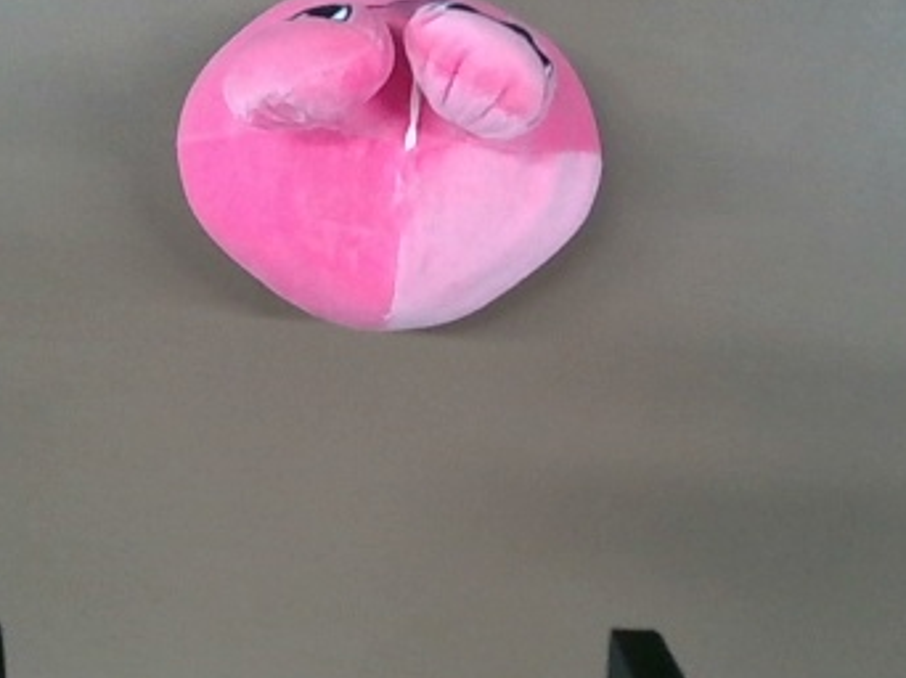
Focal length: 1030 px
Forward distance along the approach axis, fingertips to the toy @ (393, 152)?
about 228mm
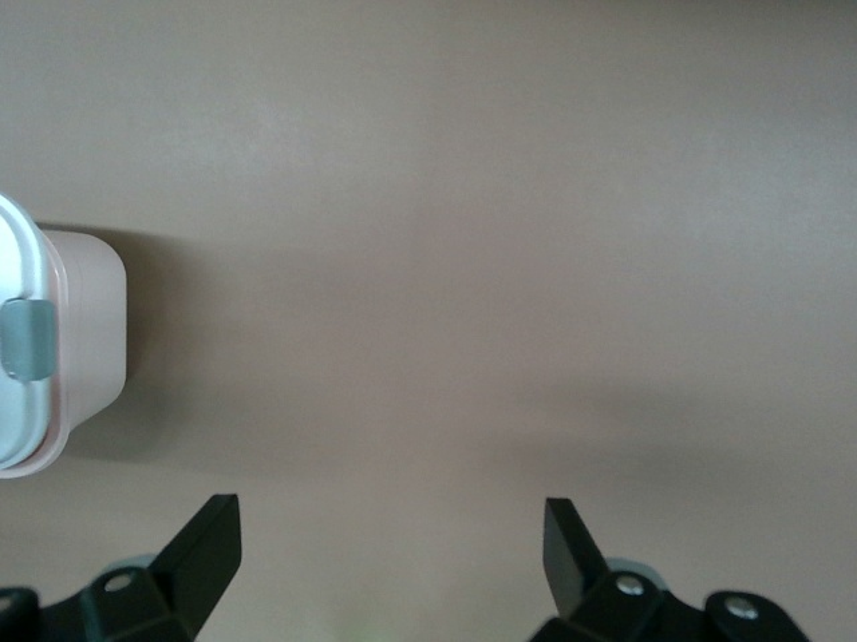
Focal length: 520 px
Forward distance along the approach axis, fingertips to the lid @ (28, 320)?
about 248mm
